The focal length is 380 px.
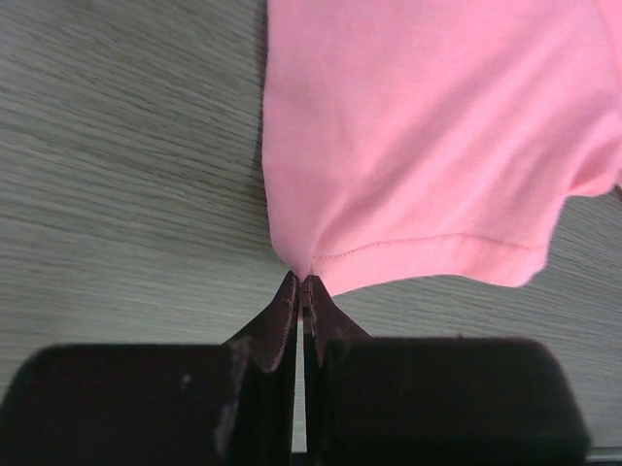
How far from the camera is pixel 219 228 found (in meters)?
0.147

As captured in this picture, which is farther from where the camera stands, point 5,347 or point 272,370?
point 5,347

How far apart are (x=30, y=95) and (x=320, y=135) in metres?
0.089

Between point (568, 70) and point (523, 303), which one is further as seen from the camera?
point (523, 303)

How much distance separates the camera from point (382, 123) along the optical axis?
5.54 inches

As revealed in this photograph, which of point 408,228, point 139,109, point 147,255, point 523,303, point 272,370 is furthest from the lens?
point 523,303

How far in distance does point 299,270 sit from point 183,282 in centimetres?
4.8

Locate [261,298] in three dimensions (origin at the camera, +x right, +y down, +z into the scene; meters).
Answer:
(-0.022, 0.028, 0.171)

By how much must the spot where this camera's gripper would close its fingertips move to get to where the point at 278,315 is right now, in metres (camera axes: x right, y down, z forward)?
(-0.005, 0.003, -0.049)

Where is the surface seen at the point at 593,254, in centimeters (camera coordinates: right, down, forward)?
(16.7, 1.2, 22.4)

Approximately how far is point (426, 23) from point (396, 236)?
3.28 inches

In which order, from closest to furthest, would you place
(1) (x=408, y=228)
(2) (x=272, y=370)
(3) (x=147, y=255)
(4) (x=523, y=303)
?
(2) (x=272, y=370) → (3) (x=147, y=255) → (1) (x=408, y=228) → (4) (x=523, y=303)

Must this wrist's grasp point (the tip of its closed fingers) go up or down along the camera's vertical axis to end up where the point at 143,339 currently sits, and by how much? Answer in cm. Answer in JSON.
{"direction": "down", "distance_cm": 2.7}

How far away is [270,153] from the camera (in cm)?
13.6

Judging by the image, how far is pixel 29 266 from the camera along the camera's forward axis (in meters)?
0.134

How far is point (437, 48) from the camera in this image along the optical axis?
0.132 meters

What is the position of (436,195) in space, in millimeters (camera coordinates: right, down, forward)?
(53, -17, 163)

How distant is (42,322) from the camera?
0.146 m

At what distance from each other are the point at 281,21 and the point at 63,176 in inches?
3.32

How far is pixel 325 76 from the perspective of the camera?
12.7cm

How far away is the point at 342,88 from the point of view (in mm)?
130

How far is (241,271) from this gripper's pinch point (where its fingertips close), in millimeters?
29

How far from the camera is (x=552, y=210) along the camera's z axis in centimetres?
18.0

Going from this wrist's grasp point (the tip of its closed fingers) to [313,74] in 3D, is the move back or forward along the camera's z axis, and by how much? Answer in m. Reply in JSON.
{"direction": "back", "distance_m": 0.024}

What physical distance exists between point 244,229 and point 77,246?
2.34 inches

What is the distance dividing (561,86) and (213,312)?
0.174 m
